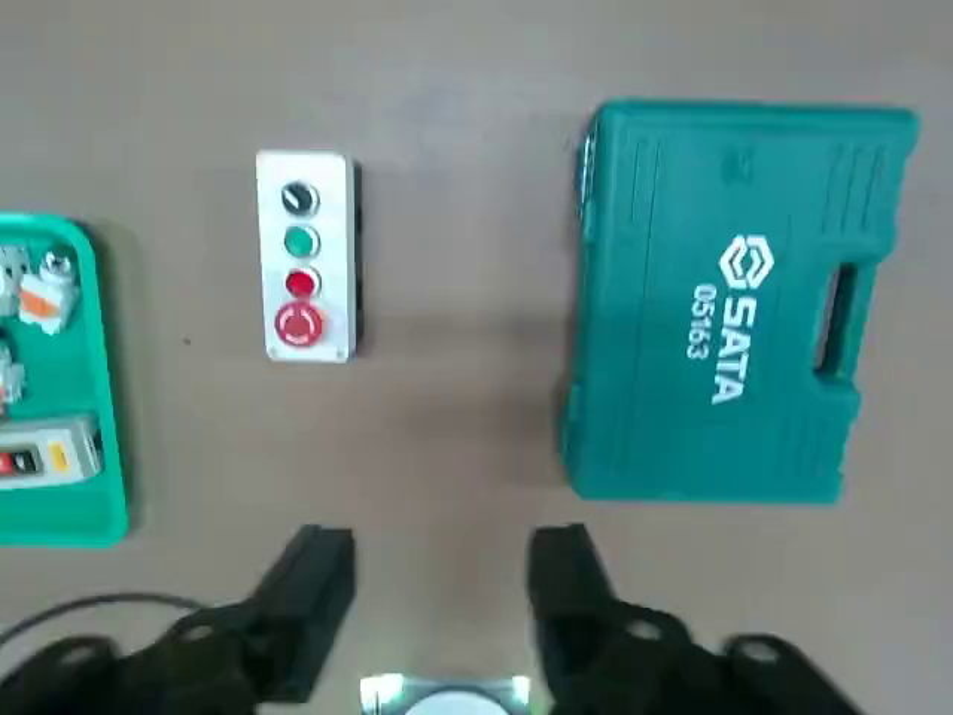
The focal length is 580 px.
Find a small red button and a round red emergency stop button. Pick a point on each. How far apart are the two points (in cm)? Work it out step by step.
Small red button: at (303, 283), depth ≈ 46.7 cm
Round red emergency stop button: at (300, 326), depth ≈ 46.9 cm
Offset in the image plane ≈ 3.5 cm
Depth offset = 46.9 − 46.7 = 0.2 cm
Distance = √(offset in the image plane² + depth offset²) = √(3.5² + 0.2²) = 3.5 cm
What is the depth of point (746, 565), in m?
0.628
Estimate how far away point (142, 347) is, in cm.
56.3
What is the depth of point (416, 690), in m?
0.670
